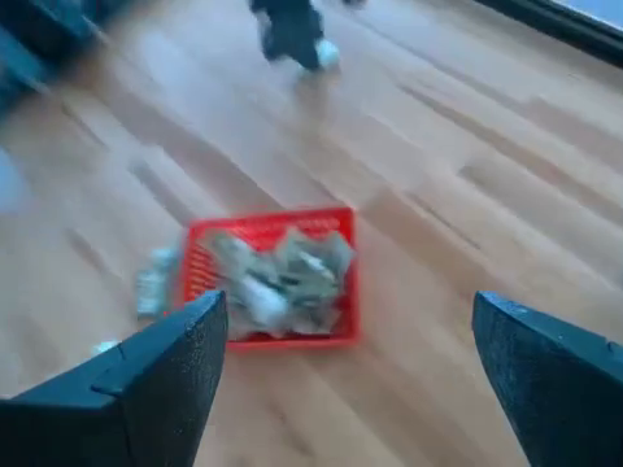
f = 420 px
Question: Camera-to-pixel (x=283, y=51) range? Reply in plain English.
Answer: The camera is 15.0 inches from pixel (x=283, y=51).

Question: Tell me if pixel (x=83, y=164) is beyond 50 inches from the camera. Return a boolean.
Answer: false

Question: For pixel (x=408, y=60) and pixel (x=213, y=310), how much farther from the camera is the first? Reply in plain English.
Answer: The gap is 14.4 inches.

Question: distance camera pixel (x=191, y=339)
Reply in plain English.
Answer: It's roughly 3.2 inches from the lens.

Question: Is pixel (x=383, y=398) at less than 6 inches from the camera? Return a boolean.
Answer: false

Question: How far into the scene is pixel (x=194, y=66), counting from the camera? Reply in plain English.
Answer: Looks like 20.8 inches.

